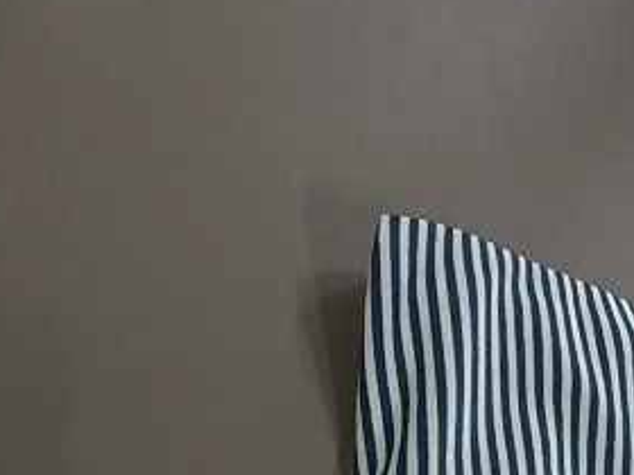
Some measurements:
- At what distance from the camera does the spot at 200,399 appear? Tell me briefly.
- The spot at 200,399 lies at roughly 0.300 m from the camera.
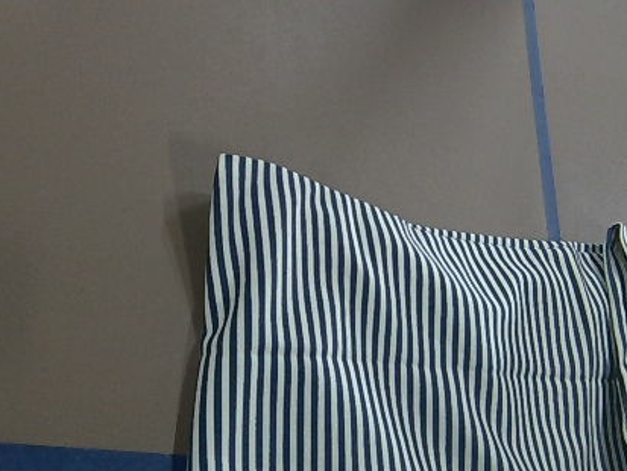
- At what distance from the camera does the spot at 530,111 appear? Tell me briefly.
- The spot at 530,111 lies at roughly 0.447 m from the camera.
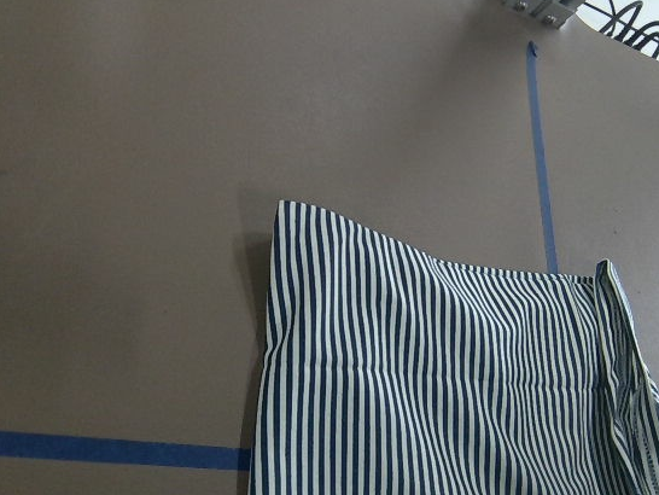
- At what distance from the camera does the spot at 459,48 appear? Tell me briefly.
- The spot at 459,48 lies at roughly 0.441 m from the camera.
